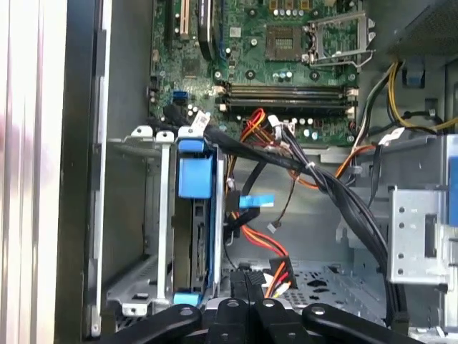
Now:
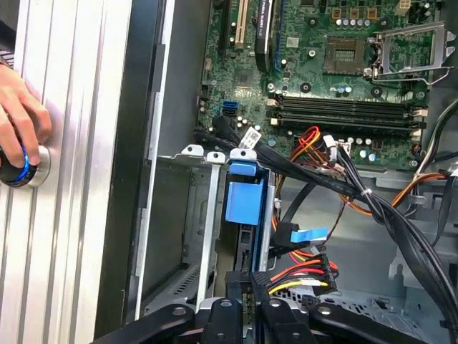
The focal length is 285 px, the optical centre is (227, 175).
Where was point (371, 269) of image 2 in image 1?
[323, 238]
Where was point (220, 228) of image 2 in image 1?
[174, 205]
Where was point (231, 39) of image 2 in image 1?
[176, 30]
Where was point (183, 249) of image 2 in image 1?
[145, 241]
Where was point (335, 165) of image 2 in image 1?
[281, 142]
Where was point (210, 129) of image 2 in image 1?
[162, 119]
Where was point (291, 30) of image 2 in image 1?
[233, 20]
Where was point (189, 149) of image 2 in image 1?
[139, 131]
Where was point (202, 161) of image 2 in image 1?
[154, 144]
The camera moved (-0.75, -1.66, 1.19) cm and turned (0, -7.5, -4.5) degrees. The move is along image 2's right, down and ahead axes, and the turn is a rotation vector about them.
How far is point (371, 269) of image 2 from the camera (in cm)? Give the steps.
Same point in image 1: (323, 238)
Lens distortion: small
With the camera's turn undone = (323, 238) rotated by (0, 7.5, 4.5) degrees = (361, 251)
Parallax in y = 251 - 269 = -18 px
Pixels from centre = 251 - 175 = 76 px
Depth = (focal length * move down - pixels from centre * move ahead) / parallax = (285 * (-1.66) - 76 * 1.19) / (-18) = (-473.1 - 90.44) / (-18) = -563.54 / (-18) = 31.3 cm
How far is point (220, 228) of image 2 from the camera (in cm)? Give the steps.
Same point in image 1: (174, 205)
Lens distortion: small
With the camera's turn undone = (174, 205) rotated by (0, 7.5, 4.5) degrees = (210, 202)
Parallax in y = 202 - 228 = -26 px
Pixels from centre = 202 - 175 = 27 px
Depth = (focal length * move down - pixels from centre * move ahead) / parallax = (285 * (-1.66) - 27 * 1.19) / (-26) = (-473.1 - 32.13) / (-26) = -505.23 / (-26) = 19.4 cm
